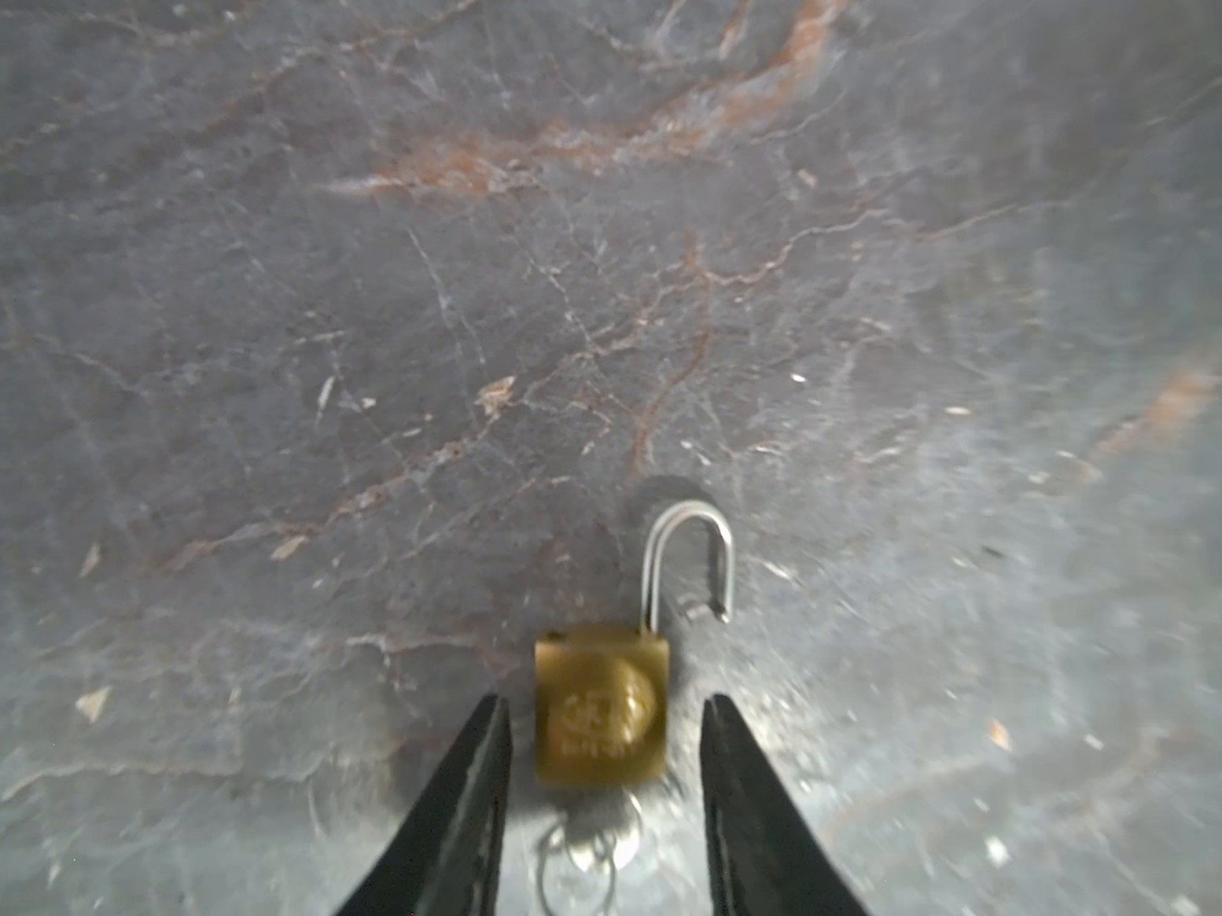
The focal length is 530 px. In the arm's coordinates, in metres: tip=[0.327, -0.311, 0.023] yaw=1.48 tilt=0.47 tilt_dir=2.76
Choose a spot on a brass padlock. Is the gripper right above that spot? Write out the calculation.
Brass padlock: at (598, 665)
Spot straight below the gripper: (594, 725)
Error right in the image: about 0.001 m
Error up in the image: about 0.010 m
Image right, in the arm's axes = (cos(yaw), sin(yaw)) = (cos(1.48), sin(1.48)) = (0.091, 0.996)
Image up, in the arm's axes = (-sin(yaw), cos(yaw)) = (-0.996, 0.091)
Move = error right * image right + error up * image up = 0.001 * (0.091, 0.996) + 0.010 * (-0.996, 0.091) = (-0.010, 0.002) m
New position = tip + move = (0.327, -0.311) + (-0.010, 0.002) = (0.317, -0.309) m
Length of the move = sqrt((-0.010)^2 + 0.002^2) = 0.010 m
Lined up (within 0.02 m)? 0.010 < 0.02, so yes
